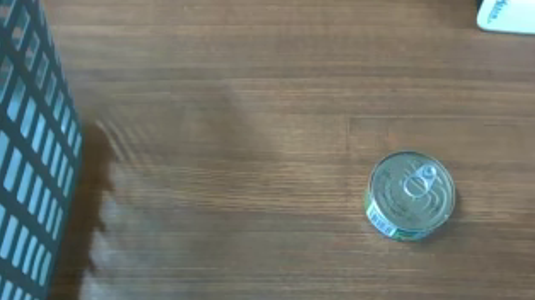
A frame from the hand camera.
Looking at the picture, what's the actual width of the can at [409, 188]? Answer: 7.6 centimeters
